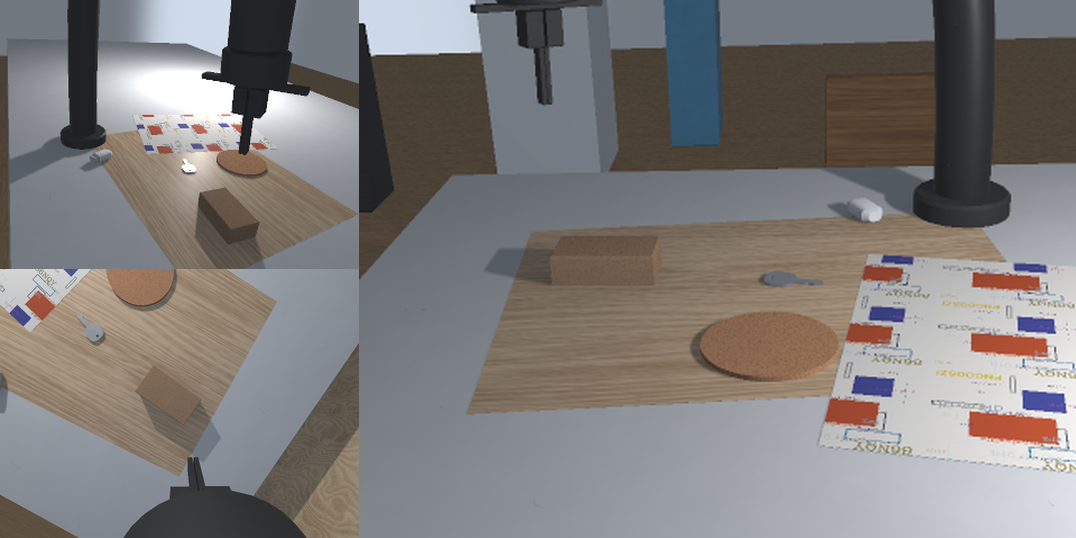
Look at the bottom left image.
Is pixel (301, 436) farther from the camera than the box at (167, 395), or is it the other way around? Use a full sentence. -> Of the two, pixel (301, 436) and the box at (167, 395), the farther is pixel (301, 436).
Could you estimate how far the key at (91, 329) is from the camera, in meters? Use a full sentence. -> The key at (91, 329) is at a depth of 0.256 m.
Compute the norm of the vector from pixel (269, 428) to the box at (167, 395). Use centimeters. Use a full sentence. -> Between pixel (269, 428) and the box at (167, 395), the distance is 17.9 cm.
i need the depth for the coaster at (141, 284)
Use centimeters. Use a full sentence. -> The coaster at (141, 284) is at a depth of 25.5 cm.
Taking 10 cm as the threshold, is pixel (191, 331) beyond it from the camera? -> yep
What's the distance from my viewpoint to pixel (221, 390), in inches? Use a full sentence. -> Pixel (221, 390) has a depth from the camera of 10.9 in.
